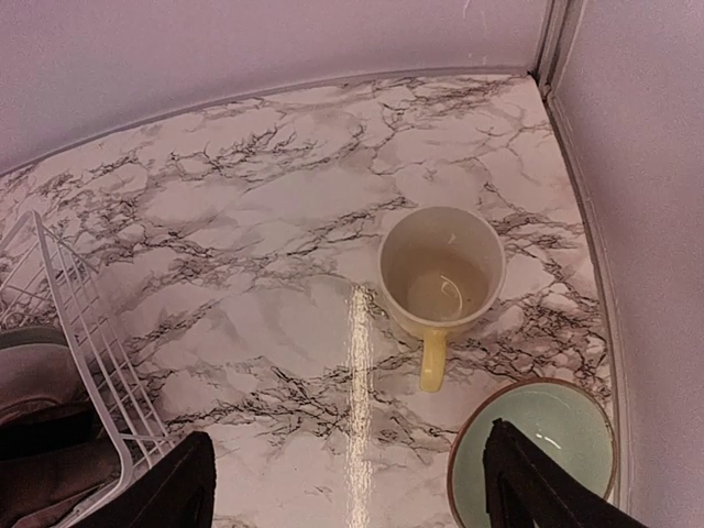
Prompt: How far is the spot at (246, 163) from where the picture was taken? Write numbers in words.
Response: Four hundred thirteen millimetres

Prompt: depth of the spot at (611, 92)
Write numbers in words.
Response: Two hundred eighty-eight millimetres

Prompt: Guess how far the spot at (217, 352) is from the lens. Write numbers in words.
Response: Three hundred thirty-seven millimetres

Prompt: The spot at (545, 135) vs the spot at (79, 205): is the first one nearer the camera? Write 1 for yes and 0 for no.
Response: 1

